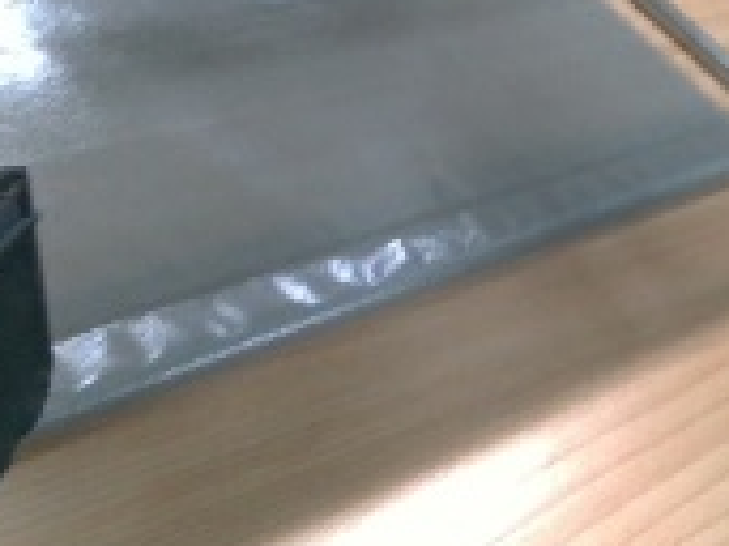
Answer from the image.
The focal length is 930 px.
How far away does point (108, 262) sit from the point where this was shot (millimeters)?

296 millimeters

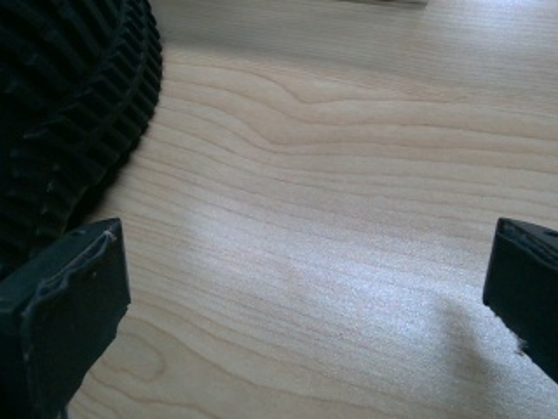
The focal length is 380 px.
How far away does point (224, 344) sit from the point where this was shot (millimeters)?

121 millimeters

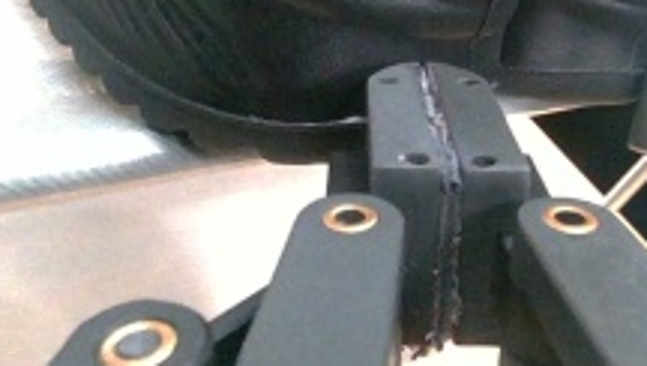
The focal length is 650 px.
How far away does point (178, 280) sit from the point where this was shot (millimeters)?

332 millimeters

